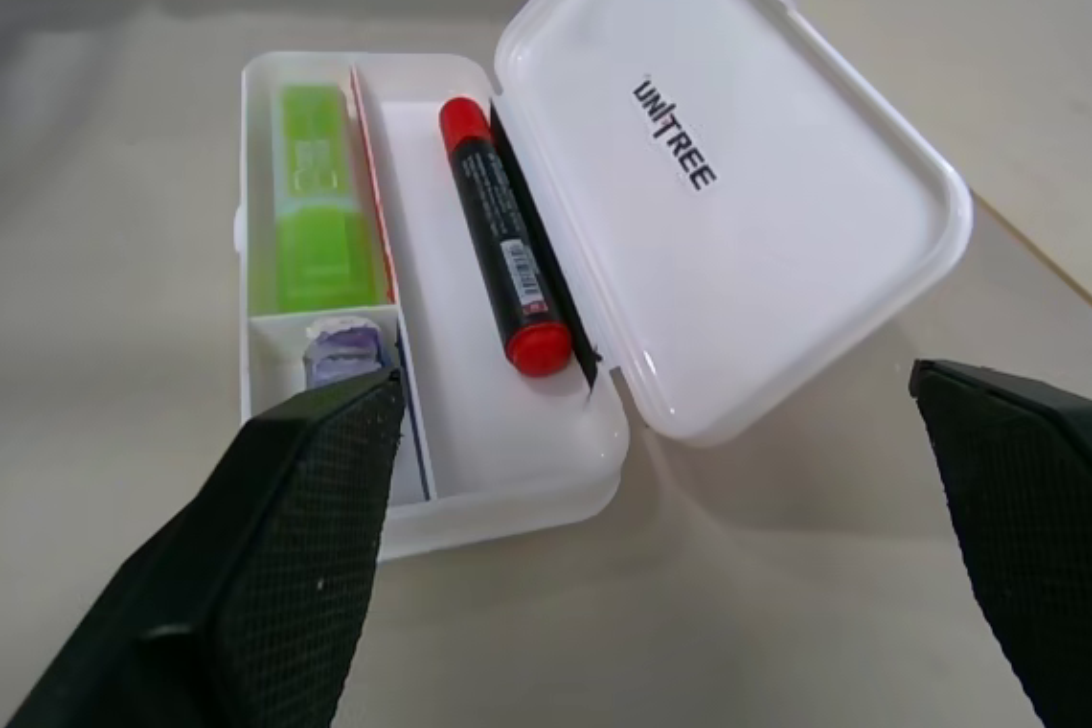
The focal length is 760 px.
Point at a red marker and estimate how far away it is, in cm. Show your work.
Location: (502, 236)
Endpoints: (474, 245), (525, 229)
Apparent size = √((525 − 474)² + (245 − 229)²) = 53 px
Real size ≈ 1.5 cm
Distance = focal length × real size / apparent size = 760 × 1.5 / 53 = 21.5 cm
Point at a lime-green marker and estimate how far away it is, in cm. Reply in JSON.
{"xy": [317, 196], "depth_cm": 21.3}
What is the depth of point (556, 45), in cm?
25.4
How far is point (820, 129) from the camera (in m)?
0.168
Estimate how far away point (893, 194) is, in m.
0.150
